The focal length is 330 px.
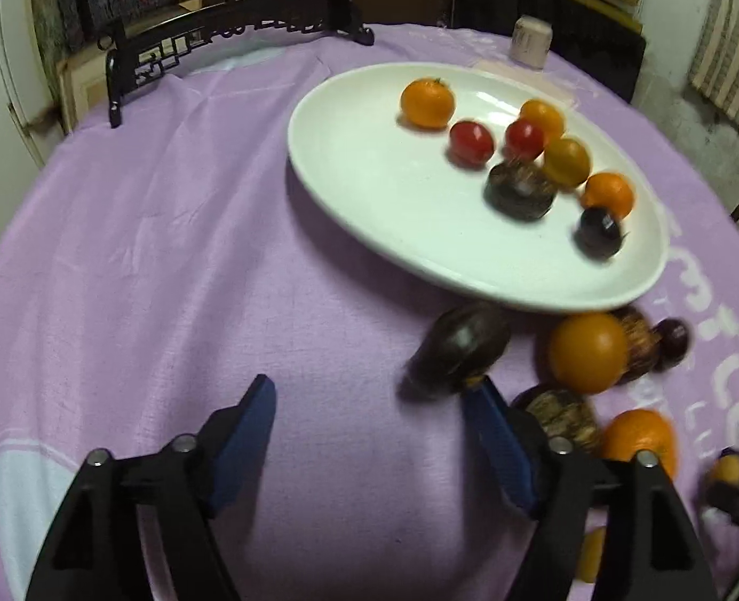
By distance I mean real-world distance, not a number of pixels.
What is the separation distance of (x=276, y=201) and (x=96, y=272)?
0.396ft

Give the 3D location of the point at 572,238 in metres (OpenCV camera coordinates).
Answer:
(0.123, -0.037, 0.168)

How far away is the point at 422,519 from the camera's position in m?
0.098

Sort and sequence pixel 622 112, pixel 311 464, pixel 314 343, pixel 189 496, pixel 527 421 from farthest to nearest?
pixel 622 112 > pixel 314 343 > pixel 311 464 > pixel 527 421 > pixel 189 496

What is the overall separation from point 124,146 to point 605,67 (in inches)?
67.57

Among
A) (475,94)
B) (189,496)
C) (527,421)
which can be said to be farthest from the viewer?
(475,94)

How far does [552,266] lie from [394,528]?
14.6cm

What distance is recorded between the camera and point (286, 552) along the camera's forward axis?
0.089 meters

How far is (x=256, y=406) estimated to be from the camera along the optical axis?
0.095 m

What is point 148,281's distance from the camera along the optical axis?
5.65 inches

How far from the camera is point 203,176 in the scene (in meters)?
0.189

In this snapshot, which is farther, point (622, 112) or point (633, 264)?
point (622, 112)

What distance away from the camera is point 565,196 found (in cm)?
19.0

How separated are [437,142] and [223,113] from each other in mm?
195

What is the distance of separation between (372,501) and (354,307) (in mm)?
81

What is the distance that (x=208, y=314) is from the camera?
13.3 centimetres

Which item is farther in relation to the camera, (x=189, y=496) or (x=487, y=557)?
(x=487, y=557)

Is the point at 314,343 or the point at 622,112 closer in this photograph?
the point at 314,343

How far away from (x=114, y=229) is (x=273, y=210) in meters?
0.116

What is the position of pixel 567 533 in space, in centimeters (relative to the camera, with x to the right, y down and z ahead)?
(4.0, 4.7, 4.4)

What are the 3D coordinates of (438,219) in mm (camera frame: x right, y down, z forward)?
(37, -43, 168)

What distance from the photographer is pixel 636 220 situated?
16.5 cm

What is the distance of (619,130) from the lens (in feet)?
0.942
